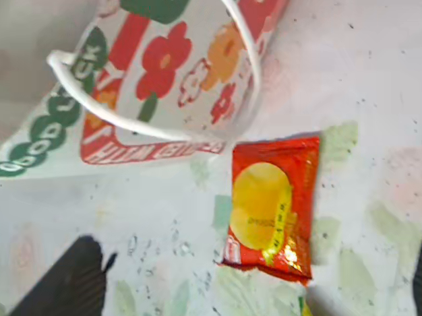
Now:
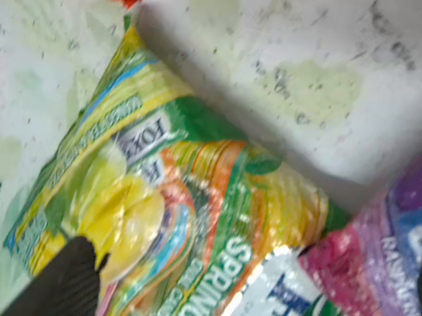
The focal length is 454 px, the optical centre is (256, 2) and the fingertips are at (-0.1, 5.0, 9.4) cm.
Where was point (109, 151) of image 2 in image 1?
out of view
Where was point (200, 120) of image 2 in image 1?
out of view
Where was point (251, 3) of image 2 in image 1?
[381, 280]
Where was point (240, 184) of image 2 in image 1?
out of view
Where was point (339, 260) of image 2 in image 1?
out of view
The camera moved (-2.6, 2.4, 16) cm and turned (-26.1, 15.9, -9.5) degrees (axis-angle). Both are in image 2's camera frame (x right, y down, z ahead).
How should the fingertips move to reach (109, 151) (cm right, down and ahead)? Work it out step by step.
In image 1: out of view, so can't triangulate
Estimated depth ~ 20.1 cm
Right of the camera ~ -6.5 cm
Down from the camera ~ 6.1 cm
From the fingertips = (right, down, depth) - fingertips = (-6.5, 6.1, 20.1) - (-0.1, 5.0, 9.4) = (-6.4, 1.1, 10.7) cm
Between the fingers? no
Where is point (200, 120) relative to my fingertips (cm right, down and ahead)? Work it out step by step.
In image 1: out of view, so can't triangulate
Estimated depth ~ 19.8 cm
Right of the camera ~ -2.4 cm
Down from the camera ~ 4.8 cm
From the fingertips = (right, down, depth) - fingertips = (-2.4, 4.8, 19.8) - (-0.1, 5.0, 9.4) = (-2.3, -0.2, 10.4) cm
Between the fingers? no
